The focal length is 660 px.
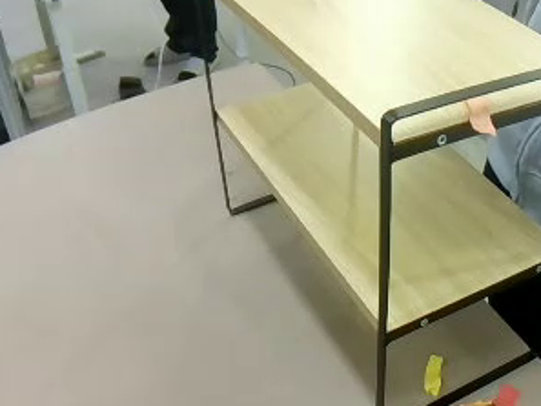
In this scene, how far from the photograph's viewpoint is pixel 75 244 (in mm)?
885

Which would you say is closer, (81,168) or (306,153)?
(306,153)

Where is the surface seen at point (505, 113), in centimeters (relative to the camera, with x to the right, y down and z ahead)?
(16.2, -6.6, 43.8)

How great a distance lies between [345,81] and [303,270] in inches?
14.77

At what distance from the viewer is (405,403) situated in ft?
2.088

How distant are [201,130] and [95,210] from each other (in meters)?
0.229

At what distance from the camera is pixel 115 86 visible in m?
2.946

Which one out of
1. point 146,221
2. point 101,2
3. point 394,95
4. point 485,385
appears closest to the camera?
point 394,95

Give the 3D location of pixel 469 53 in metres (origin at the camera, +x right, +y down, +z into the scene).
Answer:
(0.152, -0.120, 0.492)

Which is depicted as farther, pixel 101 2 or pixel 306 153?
pixel 101 2

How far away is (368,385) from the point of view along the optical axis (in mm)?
660

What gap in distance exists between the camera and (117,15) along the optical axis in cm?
362.9

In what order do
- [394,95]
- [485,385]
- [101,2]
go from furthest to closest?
[101,2] → [485,385] → [394,95]

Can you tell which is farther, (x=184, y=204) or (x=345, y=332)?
(x=184, y=204)

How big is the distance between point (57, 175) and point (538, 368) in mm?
765

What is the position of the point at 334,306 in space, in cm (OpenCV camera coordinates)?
(7.3, 12.0, 75.1)

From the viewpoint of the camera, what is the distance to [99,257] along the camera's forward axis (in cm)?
85.9

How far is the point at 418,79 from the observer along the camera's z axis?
463 millimetres

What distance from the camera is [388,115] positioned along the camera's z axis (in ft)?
1.348

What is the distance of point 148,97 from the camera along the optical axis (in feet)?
3.855

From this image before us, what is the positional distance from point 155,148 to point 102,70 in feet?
7.306

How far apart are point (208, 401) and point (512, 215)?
1.197 ft

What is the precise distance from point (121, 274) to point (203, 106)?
0.397m
